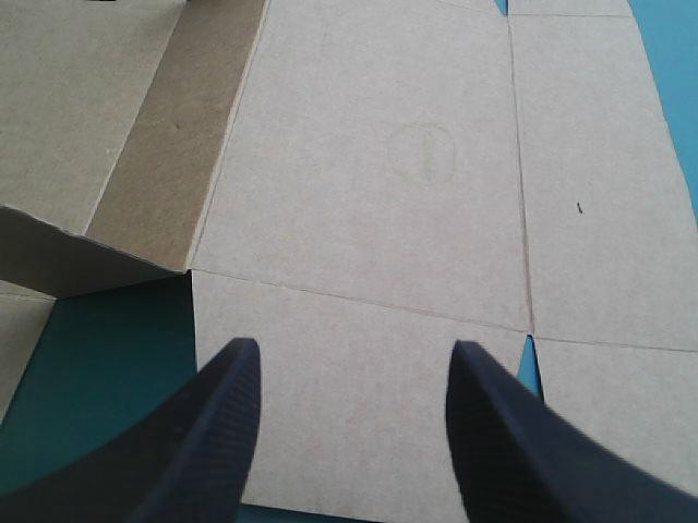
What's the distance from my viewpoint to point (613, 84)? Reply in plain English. Close to 38.2 centimetres.
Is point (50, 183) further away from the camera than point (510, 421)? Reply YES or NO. YES
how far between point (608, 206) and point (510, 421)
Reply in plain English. It comes to 27.9 centimetres.
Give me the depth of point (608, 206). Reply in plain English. That's 32.8 centimetres.
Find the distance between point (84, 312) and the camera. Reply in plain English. 30.1 centimetres or so.
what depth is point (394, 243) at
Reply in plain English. The depth is 31.7 centimetres.
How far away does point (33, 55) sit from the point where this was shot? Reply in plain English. Roughly 40.7 centimetres from the viewpoint.
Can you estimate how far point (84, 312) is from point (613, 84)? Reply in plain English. My estimate is 37.3 centimetres.
